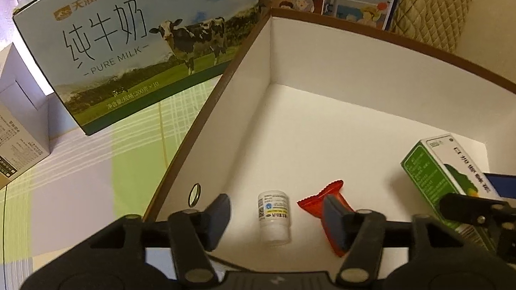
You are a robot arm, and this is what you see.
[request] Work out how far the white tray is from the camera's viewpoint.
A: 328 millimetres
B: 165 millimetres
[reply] A
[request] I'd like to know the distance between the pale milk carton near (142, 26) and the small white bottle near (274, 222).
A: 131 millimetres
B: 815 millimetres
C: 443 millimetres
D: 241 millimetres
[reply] D
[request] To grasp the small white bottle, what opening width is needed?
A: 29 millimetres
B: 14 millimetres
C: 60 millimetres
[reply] A
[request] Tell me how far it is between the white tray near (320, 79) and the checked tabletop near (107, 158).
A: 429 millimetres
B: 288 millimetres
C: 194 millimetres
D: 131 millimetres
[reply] B
